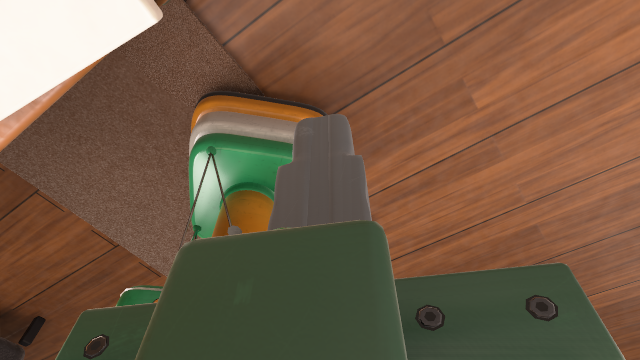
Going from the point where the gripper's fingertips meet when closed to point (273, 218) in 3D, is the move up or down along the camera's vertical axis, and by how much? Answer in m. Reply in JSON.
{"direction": "down", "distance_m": 0.024}

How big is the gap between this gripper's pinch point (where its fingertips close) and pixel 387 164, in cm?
134.4

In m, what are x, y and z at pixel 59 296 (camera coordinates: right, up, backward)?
(-1.338, -0.598, -2.024)

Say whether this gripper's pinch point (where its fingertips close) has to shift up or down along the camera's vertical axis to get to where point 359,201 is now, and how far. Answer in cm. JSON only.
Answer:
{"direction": "down", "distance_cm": 1.9}

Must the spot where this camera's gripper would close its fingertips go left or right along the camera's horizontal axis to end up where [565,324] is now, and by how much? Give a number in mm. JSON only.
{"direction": "right", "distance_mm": 35}

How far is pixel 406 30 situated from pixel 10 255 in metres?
1.99

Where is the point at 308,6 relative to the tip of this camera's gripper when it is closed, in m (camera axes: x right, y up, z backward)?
(-0.036, 0.487, -0.979)

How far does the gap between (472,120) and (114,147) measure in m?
1.28

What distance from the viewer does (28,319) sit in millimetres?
2160

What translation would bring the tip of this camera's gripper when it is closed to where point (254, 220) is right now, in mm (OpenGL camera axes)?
(-177, -122, -893)

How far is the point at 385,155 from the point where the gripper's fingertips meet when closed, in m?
1.32

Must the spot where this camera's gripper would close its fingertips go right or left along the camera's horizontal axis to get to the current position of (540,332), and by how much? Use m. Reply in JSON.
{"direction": "right", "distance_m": 0.031}

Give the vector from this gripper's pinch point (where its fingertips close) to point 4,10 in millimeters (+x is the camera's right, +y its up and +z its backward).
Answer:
(-311, 152, -227)

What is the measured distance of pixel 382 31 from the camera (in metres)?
1.18

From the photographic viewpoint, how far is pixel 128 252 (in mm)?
1806

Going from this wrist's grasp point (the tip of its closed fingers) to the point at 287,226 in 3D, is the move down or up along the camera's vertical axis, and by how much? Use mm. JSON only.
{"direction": "down", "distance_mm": 26}

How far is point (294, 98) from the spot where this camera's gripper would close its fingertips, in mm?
1190

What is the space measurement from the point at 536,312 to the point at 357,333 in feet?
0.12

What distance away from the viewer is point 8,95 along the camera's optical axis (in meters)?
0.44

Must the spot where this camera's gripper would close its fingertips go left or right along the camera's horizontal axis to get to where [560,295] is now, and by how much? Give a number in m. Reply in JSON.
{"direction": "right", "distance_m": 0.037}
